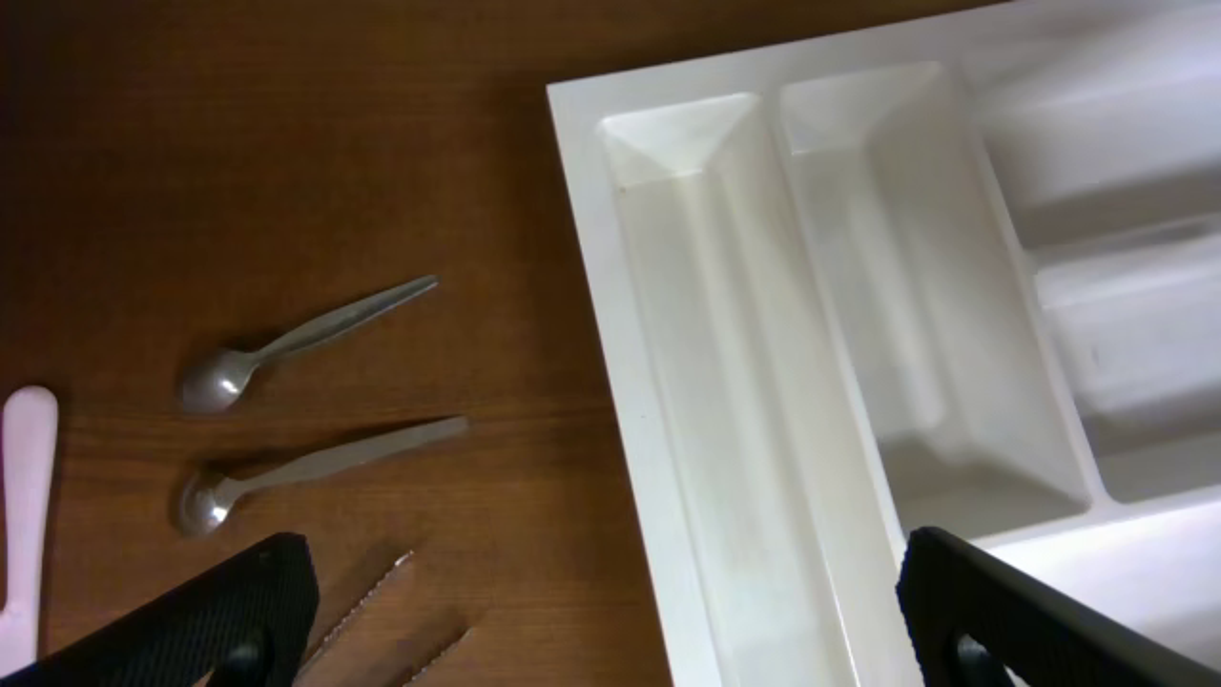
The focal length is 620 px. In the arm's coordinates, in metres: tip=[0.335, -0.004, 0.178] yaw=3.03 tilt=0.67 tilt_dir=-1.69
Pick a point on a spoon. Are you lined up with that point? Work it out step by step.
Spoon: pixel (214, 382)
Spot straight below the gripper: (609, 510)
Gap right in the picture ≈ -0.179 m
Gap up in the picture ≈ 0.054 m
Picture right, in the arm's axes = (cos(yaw), sin(yaw)) = (cos(3.03), sin(3.03)) = (-0.994, 0.111)
Picture up, in the arm's axes = (-sin(yaw), cos(yaw)) = (-0.111, -0.994)
Move = gap right * picture right + gap up * picture up = -0.179 * (-0.994, 0.111) + 0.054 * (-0.111, -0.994) = (0.172, -0.074) m
Goal = tip + move = (0.335, -0.004) + (0.172, -0.074) = (0.507, -0.078) m
Length of the move = sqrt(0.172^2 + (-0.074)^2) = 0.187 m
Lined up (within 0.02 m)? 0.187 >= 0.02, so no
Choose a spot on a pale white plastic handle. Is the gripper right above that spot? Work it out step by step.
Pale white plastic handle: pixel (31, 409)
Spot straight below the gripper: (609, 510)
Gap right in the picture ≈ -0.260 m
Gap up in the picture ≈ 0.042 m
Picture right, in the arm's axes = (cos(yaw), sin(yaw)) = (cos(3.03), sin(3.03)) = (-0.994, 0.111)
Picture up, in the arm's axes = (-sin(yaw), cos(yaw)) = (-0.111, -0.994)
Move = gap right * picture right + gap up * picture up = -0.260 * (-0.994, 0.111) + 0.042 * (-0.111, -0.994) = (0.254, -0.071) m
Goal = tip + move = (0.335, -0.004) + (0.254, -0.071) = (0.589, -0.075) m
Length of the move = sqrt(0.254^2 + (-0.071)^2) = 0.264 m
Lined up (within 0.02 m)? 0.264 >= 0.02, so no
